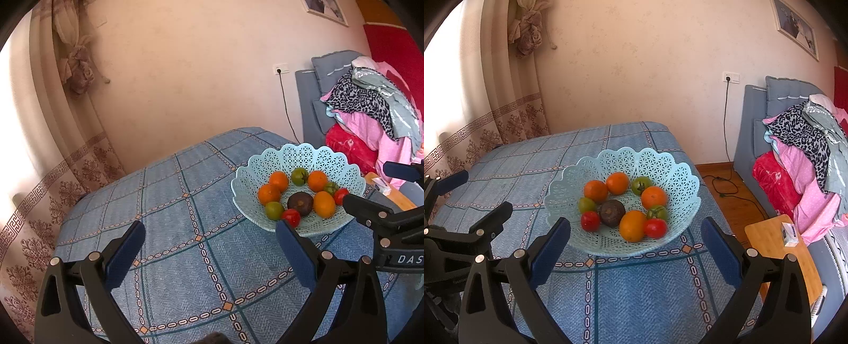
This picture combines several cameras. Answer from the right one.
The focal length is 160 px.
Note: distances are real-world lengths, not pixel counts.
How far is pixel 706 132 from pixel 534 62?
1.541m

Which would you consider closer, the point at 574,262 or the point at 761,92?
the point at 574,262

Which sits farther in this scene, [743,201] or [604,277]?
[743,201]

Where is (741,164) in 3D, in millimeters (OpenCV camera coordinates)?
(1019, -82, 1308)

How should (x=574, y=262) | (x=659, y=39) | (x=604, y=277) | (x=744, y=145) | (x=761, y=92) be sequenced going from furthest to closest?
(x=744, y=145)
(x=761, y=92)
(x=659, y=39)
(x=574, y=262)
(x=604, y=277)

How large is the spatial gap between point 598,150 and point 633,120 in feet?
2.845

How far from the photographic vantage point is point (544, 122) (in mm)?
1118

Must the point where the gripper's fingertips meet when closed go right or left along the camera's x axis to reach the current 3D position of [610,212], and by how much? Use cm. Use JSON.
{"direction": "left", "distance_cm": 3.3}

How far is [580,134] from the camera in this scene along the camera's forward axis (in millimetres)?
556

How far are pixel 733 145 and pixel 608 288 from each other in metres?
1.611

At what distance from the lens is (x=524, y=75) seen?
0.841 m

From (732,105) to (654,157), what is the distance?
1.299 metres

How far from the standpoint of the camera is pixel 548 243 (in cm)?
7.3

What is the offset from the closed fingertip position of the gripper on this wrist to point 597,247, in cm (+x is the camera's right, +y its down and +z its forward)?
(-4.2, 4.7, 3.8)

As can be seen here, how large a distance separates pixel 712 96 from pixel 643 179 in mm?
1218

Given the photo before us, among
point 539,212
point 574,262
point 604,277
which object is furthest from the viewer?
point 539,212

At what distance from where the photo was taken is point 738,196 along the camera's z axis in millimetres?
1175

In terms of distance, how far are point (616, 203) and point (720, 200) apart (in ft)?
3.936

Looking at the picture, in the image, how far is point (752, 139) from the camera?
1.101 m

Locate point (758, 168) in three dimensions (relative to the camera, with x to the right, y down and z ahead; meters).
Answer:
(0.988, -0.041, 1.022)

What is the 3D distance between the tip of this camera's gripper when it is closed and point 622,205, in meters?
0.088

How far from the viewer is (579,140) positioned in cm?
50.4

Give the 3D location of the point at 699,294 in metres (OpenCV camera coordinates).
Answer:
(0.073, 0.133, 0.132)

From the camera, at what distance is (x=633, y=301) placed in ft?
0.438

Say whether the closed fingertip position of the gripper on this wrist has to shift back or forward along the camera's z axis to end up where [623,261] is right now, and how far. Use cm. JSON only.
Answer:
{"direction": "forward", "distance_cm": 4.8}

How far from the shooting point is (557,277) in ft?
0.537

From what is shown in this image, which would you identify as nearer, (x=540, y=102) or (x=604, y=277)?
(x=604, y=277)
